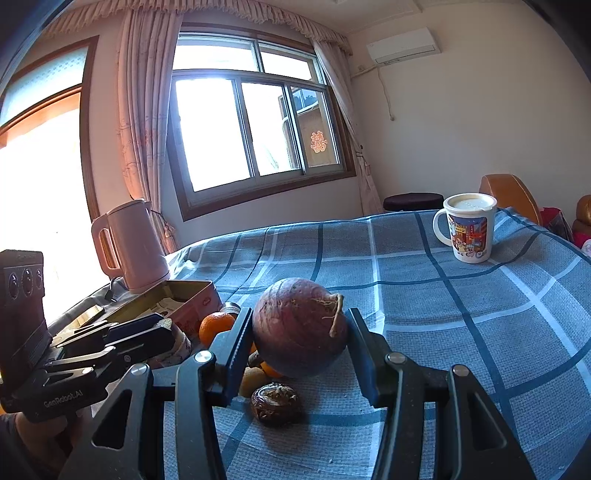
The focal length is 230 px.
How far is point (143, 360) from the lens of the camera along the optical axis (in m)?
0.113

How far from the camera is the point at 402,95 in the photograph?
5.925 feet

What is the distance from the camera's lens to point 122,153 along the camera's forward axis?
857 millimetres

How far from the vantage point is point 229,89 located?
1.354 metres

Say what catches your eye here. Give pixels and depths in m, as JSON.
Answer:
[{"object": "blue checked cloth", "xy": [425, 295], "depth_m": 0.257}, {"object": "mug", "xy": [468, 229], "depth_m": 0.272}, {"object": "wrinkled brown fruit", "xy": [275, 402], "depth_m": 0.141}, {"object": "round purple fruit", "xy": [296, 328], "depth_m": 0.090}]

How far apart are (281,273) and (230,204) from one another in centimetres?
114.6

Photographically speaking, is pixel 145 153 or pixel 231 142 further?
pixel 231 142

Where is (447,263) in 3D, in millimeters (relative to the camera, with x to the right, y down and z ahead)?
(246, 15, 316)

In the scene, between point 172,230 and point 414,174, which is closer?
point 172,230

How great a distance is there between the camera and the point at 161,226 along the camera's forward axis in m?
1.054

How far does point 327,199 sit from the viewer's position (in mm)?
2079

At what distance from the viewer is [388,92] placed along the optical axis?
6.219 feet

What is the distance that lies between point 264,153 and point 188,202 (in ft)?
2.522

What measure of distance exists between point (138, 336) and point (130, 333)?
0.043m

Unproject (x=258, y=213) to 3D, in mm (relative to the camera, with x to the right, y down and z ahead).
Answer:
(-279, -290, 1579)

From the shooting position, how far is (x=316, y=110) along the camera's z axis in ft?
6.755

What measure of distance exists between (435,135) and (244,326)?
8.294ft

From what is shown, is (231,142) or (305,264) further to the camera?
(231,142)
